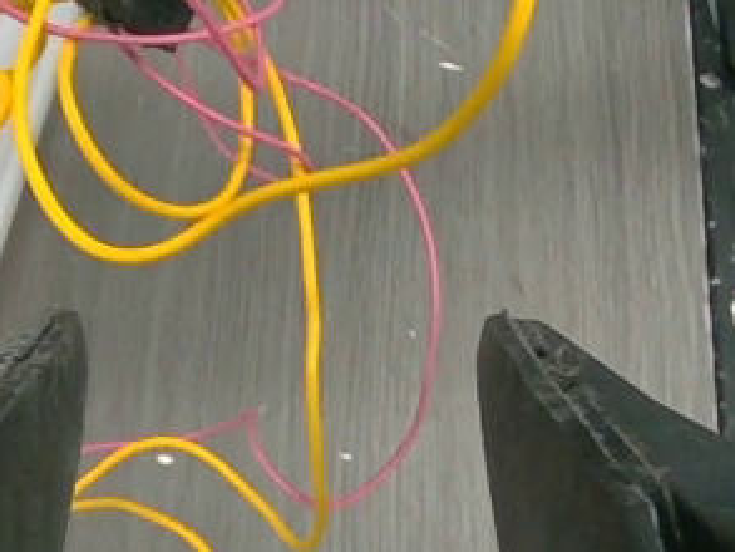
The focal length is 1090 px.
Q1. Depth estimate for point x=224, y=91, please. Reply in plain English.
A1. The z-distance from the camera to point x=224, y=91 is 0.424 m.

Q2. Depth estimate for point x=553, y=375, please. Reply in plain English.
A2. The z-distance from the camera to point x=553, y=375 is 0.119 m.

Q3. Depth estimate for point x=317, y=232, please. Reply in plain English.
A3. The z-distance from the camera to point x=317, y=232 is 0.404 m.

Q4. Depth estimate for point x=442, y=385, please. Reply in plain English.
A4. The z-distance from the camera to point x=442, y=385 is 0.388 m.

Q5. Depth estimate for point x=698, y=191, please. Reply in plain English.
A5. The z-distance from the camera to point x=698, y=191 is 0.416 m.

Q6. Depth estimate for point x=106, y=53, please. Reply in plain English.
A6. The z-distance from the camera to point x=106, y=53 is 0.427 m.

